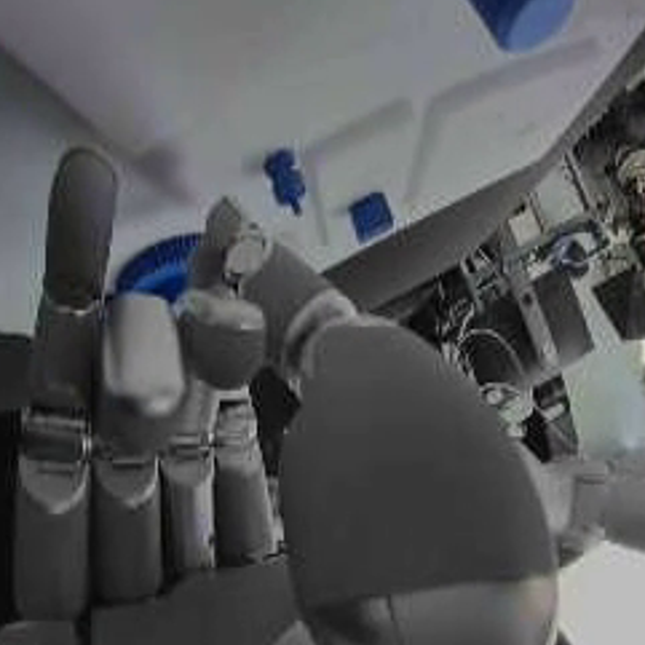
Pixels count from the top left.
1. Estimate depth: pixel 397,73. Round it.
14cm
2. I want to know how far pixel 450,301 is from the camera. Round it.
151cm
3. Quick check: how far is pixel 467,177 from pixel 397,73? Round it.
16cm
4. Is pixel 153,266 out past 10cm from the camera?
yes
